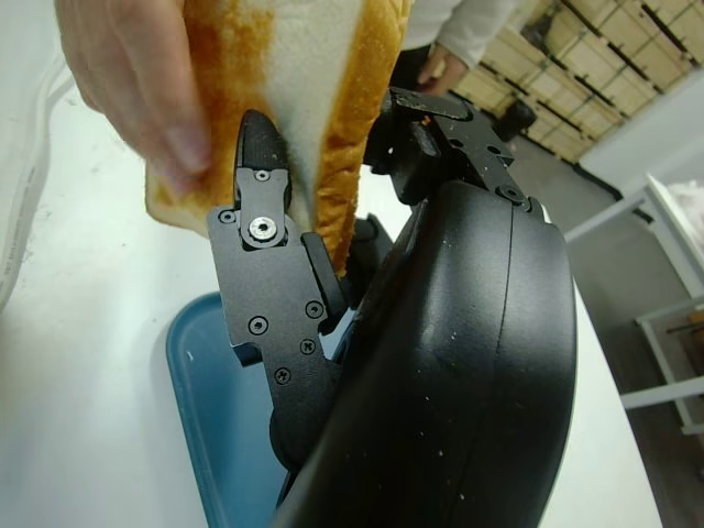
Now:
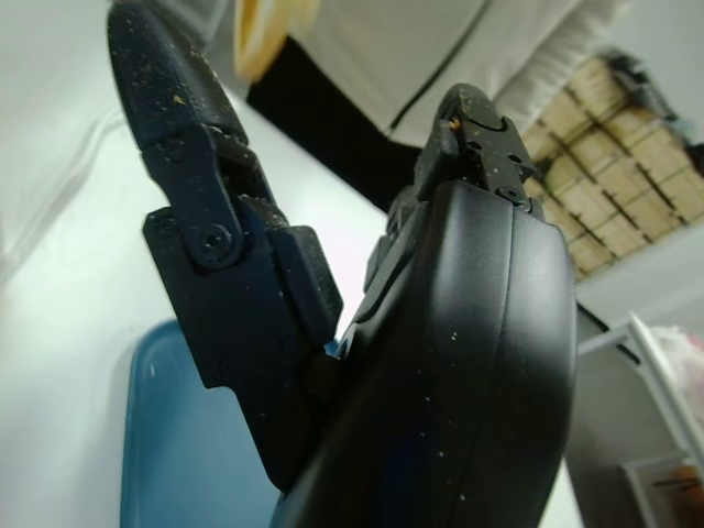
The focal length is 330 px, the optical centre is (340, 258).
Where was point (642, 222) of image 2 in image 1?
[652, 72]
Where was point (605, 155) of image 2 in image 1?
[608, 2]
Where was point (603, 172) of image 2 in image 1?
[607, 21]
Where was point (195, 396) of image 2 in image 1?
[239, 367]
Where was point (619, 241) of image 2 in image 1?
[629, 98]
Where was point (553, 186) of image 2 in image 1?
[555, 48]
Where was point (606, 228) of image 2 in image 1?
[614, 85]
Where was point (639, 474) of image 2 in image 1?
[653, 325]
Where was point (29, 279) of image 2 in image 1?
[28, 294]
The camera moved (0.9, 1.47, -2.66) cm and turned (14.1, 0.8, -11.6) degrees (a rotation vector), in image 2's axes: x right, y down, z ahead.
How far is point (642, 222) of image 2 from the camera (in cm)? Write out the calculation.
Match in image 1: (652, 72)
Lens distortion: too large to triangulate
Depth: about 285.9 cm
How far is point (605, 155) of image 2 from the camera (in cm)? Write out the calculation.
Match in image 1: (608, 2)
Lens distortion: too large to triangulate
Depth: about 270.1 cm
